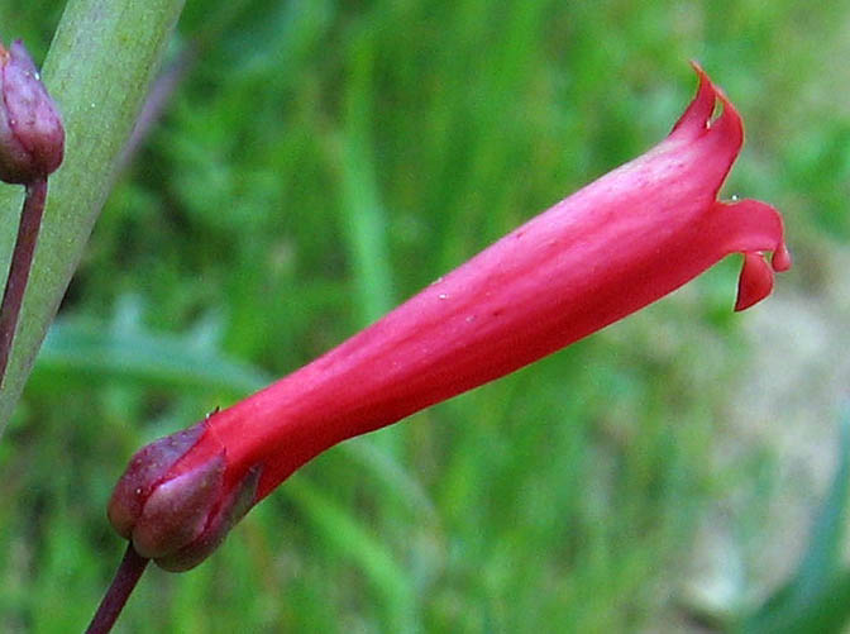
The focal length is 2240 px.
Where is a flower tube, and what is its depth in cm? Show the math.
Position in the image: (468, 333)
Endpoints: (114, 525), (741, 141)
Apparent size = √((741 − 114)² + (525 − 141)²) = 735 px
True size ≈ 2.6 cm
Distance = focal length × true size / apparent size = 2240 × 2.6 / 735 = 7.9 cm
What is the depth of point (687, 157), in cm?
8.0
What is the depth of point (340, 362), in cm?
8.1
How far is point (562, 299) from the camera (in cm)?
7.8
